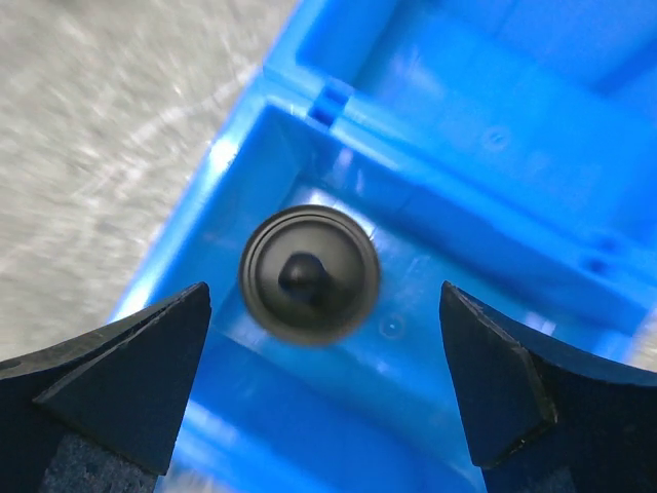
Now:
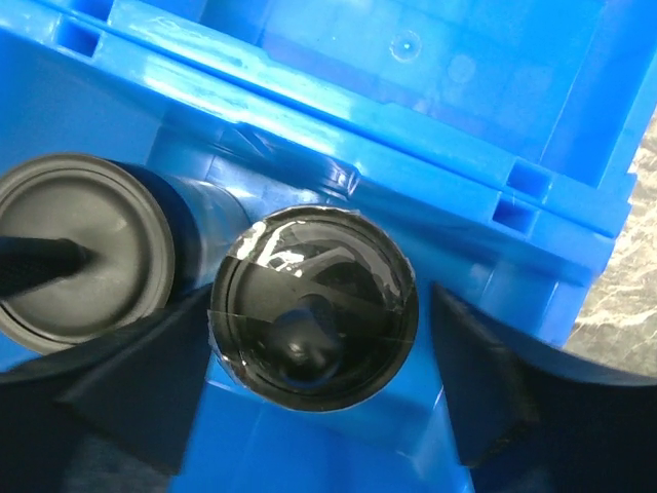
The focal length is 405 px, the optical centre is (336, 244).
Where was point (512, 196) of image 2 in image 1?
[594, 253]
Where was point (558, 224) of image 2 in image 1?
[625, 276]
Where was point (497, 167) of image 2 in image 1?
[585, 233]
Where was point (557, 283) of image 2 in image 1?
[609, 332]
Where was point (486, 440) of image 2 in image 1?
on the gripper
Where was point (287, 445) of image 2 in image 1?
[373, 441]
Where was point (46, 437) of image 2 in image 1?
on the gripper
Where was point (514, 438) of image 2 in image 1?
on the gripper
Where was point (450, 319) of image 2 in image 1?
on the gripper
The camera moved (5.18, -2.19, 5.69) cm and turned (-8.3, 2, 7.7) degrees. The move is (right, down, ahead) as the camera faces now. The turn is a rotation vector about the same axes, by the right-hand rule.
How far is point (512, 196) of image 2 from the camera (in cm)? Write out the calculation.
Match in image 1: (594, 253)
Lens distortion: small
Corrected for the turn = (594, 253) rotated by (8.3, -2, -7.7) degrees = (573, 161)
Parallax in x = 573 - 512 = 61 px
Pixels from centre = 573 - 336 = 237 px
Depth = (focal length · move right - pixels from centre · move ahead) / parallax = (405 · 5.18 - 237 · 5.69) / 61 = (2097.9 - 1348.53) / 61 = 749.37 / 61 = 12.3 cm
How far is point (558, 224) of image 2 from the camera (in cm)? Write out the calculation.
Match in image 1: (625, 276)
Lens distortion: small
Corrected for the turn = (625, 276) rotated by (8.3, -2, -7.7) degrees = (604, 180)
Parallax in x = 604 - 558 = 46 px
Pixels from centre = 604 - 336 = 268 px
Depth = (focal length · move right - pixels from centre · move ahead) / parallax = (405 · 5.18 - 268 · 5.69) / 46 = (2097.9 - 1524.92) / 46 = 572.98 / 46 = 12.5 cm
